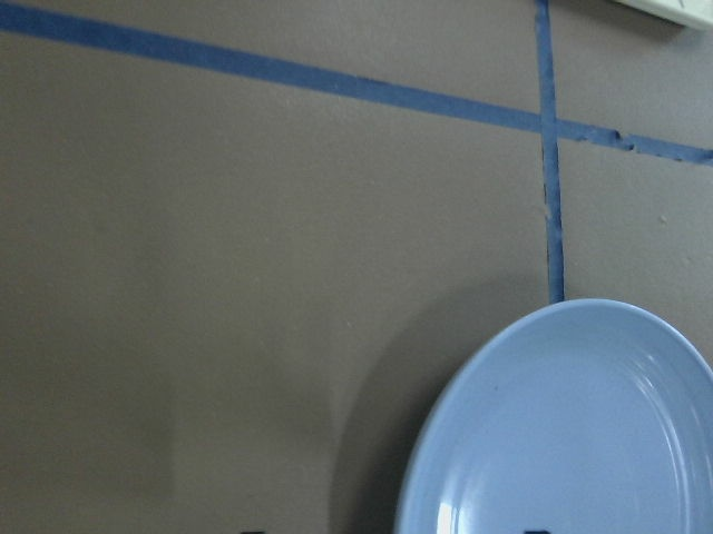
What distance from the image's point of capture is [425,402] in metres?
0.217

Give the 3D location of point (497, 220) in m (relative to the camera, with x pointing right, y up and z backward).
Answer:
(0.065, 0.023, -0.241)

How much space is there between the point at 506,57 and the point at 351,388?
6.86 inches

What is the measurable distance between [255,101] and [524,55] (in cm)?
14.0

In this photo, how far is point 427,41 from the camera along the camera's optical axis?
0.233 m

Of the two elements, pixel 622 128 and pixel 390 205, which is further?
pixel 622 128

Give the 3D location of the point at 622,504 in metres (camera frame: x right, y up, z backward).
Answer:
(0.128, -0.114, -0.250)

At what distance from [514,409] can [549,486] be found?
0.041 m

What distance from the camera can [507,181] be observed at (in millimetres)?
245

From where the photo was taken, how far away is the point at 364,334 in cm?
20.9

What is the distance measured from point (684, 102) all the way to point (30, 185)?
0.335 metres

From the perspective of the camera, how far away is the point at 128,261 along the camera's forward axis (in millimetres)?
177

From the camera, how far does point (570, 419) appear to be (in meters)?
0.242

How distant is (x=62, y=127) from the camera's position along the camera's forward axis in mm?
172

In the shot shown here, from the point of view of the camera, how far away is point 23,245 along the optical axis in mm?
165

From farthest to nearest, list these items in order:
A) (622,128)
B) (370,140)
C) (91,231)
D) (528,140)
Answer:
(622,128), (528,140), (370,140), (91,231)

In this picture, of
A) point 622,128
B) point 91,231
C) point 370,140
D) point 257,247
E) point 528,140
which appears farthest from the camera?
point 622,128

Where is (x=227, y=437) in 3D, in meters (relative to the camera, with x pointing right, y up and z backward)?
(-0.046, -0.060, -0.184)

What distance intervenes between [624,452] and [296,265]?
0.615ft

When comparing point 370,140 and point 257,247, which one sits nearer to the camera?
point 257,247

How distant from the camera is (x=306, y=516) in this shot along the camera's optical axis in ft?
0.633

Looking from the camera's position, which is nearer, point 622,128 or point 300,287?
point 300,287

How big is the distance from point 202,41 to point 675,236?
0.264m
